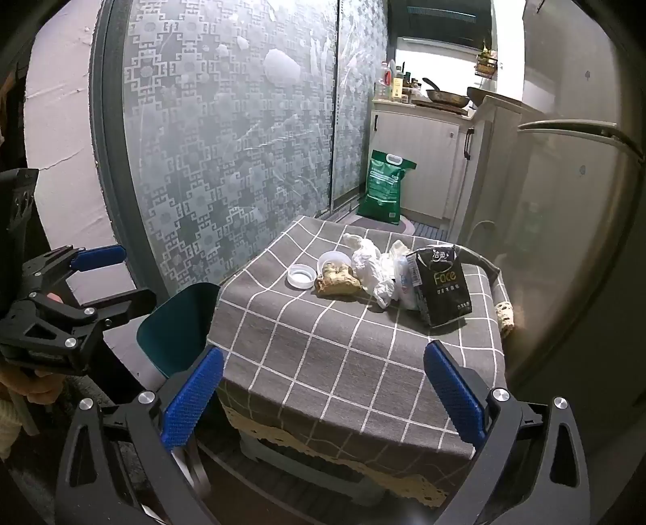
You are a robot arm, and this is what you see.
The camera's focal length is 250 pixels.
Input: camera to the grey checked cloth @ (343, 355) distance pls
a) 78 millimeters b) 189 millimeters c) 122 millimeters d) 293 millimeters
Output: b)
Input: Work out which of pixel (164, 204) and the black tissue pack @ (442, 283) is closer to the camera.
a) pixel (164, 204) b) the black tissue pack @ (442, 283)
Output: b)
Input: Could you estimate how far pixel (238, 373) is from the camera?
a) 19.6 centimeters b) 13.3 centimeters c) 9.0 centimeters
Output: a)
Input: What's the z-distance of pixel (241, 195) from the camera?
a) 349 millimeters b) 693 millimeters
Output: b)
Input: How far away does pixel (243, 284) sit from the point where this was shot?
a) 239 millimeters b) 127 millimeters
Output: a)
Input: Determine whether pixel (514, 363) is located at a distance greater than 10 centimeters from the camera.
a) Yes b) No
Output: a)
